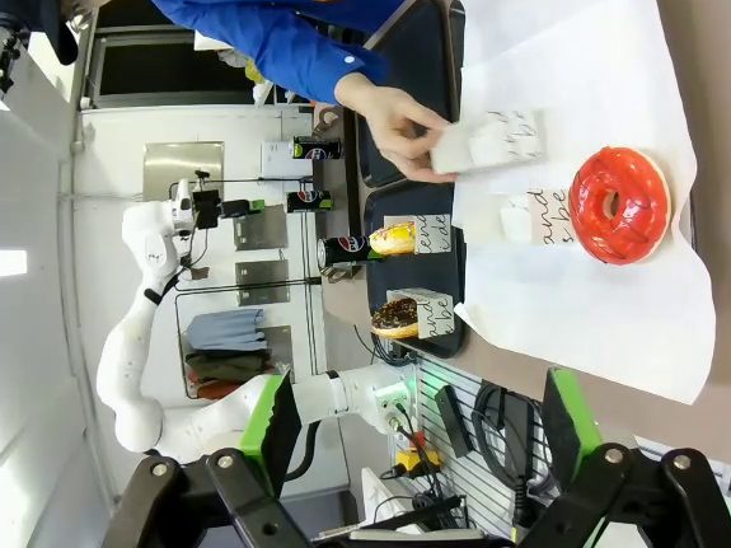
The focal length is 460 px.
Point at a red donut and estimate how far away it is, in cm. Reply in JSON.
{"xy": [619, 192], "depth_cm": 31.9}
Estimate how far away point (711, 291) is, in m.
0.266
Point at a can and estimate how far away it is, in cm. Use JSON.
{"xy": [309, 148], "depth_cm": 98.5}
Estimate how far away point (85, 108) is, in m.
3.905
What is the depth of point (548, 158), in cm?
42.4
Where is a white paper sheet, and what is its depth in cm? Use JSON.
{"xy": [563, 40], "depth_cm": 39.1}
